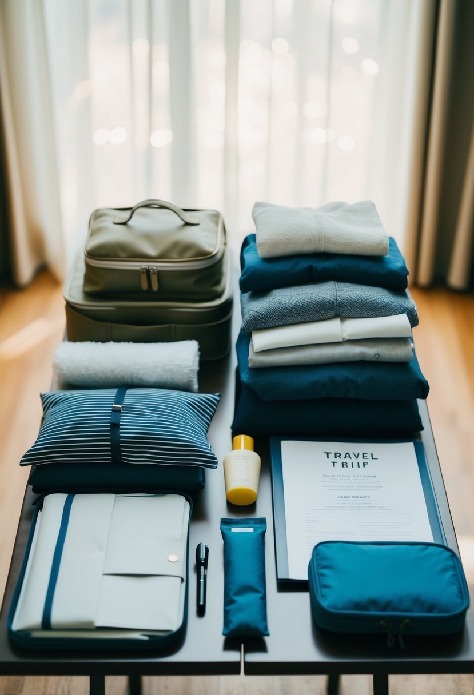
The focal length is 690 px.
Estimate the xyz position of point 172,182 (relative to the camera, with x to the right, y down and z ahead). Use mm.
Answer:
(-238, -613, 2584)

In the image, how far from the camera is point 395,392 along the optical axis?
1.25 m

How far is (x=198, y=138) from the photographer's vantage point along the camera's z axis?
2527 mm

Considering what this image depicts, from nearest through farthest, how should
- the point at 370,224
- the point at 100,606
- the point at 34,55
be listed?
the point at 100,606
the point at 370,224
the point at 34,55

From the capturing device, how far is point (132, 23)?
2289 millimetres

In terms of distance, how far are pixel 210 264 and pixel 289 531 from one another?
0.58 m

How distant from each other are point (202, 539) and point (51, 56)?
1.88 meters

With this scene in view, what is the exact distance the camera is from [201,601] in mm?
1015

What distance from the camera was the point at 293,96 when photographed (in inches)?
96.1

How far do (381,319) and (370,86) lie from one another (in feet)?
4.85

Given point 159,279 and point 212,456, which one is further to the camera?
point 159,279

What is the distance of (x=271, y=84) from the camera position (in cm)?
238

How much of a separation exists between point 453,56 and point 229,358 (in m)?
1.43

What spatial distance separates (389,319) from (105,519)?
1.97 ft

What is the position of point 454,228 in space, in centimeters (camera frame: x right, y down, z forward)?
(83, -46, 267)

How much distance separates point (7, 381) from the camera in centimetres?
231

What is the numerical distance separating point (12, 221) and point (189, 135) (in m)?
0.72

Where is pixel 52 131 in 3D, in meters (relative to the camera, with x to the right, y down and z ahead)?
(-0.65, -0.76, 2.45)

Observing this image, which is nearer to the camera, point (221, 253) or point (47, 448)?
point (47, 448)

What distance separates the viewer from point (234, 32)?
231 cm

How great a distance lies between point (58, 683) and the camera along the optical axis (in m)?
1.54

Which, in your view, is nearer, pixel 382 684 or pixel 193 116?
pixel 382 684

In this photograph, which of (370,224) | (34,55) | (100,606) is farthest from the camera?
(34,55)
